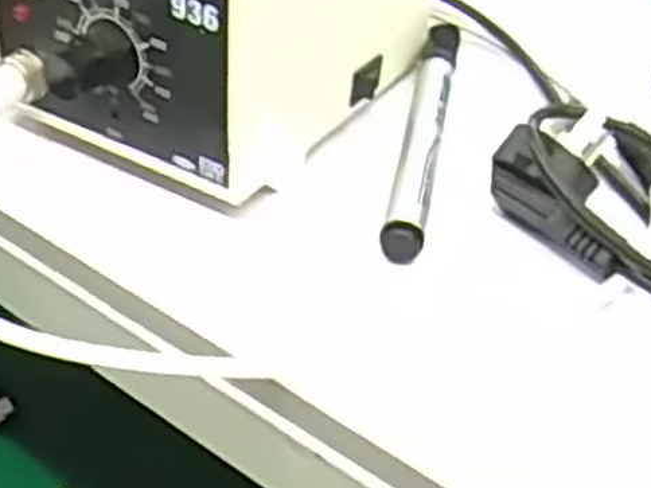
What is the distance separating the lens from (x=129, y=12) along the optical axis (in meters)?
0.319

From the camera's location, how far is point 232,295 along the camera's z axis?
0.322 metres

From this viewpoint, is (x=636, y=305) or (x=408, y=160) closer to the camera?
(x=636, y=305)

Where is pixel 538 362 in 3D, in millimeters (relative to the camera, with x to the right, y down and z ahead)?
(66, 37, 307)

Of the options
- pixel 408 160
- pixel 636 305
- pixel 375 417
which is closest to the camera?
pixel 375 417

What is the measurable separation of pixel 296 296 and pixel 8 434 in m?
0.522

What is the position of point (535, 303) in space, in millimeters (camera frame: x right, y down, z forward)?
(68, 19, 321)

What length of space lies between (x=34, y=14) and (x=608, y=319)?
0.220 m

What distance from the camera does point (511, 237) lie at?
0.343 metres

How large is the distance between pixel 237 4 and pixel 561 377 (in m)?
0.198

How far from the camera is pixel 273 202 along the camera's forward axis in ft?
1.150

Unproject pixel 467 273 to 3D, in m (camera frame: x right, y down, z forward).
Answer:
(0.048, 0.010, 0.331)

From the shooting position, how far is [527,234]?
343 millimetres

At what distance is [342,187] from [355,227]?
0.021 m

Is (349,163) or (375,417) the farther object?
(349,163)

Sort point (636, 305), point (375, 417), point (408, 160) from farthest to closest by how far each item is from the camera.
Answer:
point (408, 160), point (636, 305), point (375, 417)

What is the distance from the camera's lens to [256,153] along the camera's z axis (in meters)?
0.362

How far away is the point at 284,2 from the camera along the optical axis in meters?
0.401

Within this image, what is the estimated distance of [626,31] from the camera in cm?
43.1

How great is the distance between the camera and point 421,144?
0.362 metres

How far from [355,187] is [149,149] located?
76 millimetres

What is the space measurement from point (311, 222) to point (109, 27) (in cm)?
9.5

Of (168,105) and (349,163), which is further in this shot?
(349,163)
